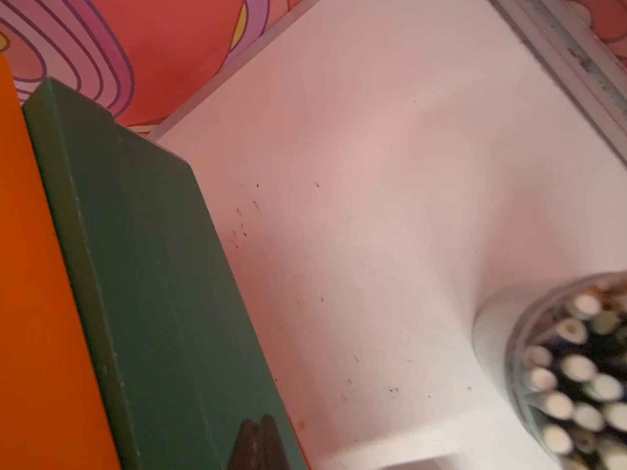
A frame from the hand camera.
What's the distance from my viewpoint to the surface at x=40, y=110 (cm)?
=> 14.9 cm.
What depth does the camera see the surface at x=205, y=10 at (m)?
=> 0.374 m.
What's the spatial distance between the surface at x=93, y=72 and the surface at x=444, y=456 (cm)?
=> 52.0 cm.
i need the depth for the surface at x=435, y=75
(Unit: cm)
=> 34.1 cm.
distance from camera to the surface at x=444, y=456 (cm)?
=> 28.4 cm.
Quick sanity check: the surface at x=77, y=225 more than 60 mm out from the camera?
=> Yes.
